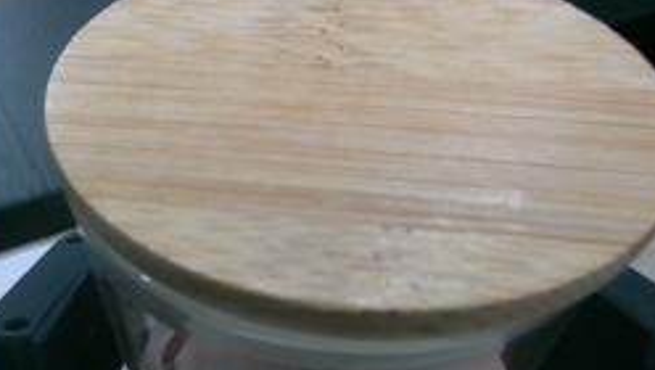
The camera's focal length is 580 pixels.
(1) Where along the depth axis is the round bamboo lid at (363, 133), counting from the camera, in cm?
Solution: 6.5
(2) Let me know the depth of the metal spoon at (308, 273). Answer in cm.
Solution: Not visible.
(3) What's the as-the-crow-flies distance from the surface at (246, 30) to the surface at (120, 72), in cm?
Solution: 1.9
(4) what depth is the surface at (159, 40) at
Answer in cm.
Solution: 7.7
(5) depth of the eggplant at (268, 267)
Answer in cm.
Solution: Not in view.
